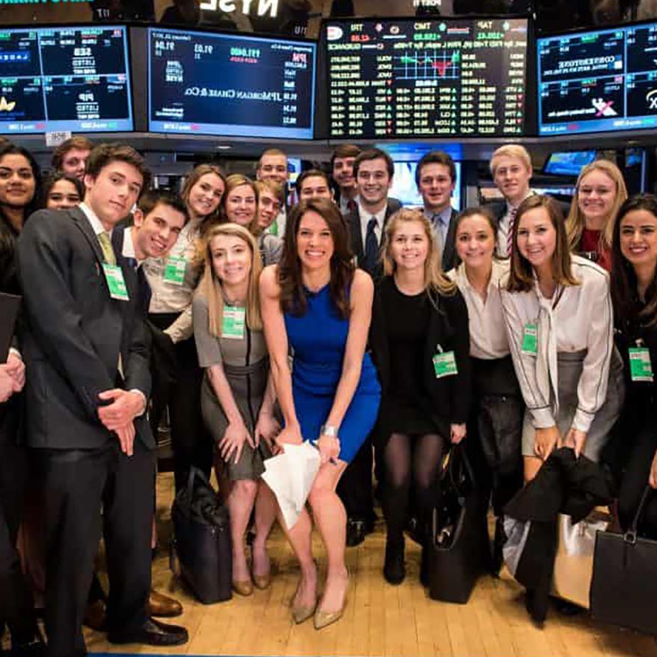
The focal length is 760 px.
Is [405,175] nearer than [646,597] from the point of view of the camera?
No

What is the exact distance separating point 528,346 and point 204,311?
4.40 feet

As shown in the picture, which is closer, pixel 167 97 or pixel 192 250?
pixel 192 250

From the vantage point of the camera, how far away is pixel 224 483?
3.50 m

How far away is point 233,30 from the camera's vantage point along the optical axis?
5.02m

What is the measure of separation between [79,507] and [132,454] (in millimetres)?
271

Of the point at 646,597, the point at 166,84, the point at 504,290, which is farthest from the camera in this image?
the point at 166,84

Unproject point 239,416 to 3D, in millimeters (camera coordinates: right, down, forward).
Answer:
(-375, 371, 3192)

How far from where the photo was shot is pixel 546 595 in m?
2.93

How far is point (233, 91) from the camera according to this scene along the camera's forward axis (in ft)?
16.6

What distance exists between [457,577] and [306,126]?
10.7 feet

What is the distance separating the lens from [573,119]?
4.93 metres

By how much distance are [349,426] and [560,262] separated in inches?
42.0

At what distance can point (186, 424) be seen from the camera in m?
3.48

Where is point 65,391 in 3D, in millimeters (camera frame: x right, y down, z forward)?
(-819, 196, 2359)

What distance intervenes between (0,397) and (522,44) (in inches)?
164

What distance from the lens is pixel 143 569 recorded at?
2.71 m

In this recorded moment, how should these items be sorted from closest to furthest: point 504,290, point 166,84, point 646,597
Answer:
point 646,597 → point 504,290 → point 166,84

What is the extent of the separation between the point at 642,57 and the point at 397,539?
11.2 feet

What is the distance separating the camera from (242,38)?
5035 mm

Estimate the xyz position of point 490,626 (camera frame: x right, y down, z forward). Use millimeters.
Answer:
(626, 1155, 2932)

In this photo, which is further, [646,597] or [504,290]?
[504,290]

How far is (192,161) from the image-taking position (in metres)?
5.33
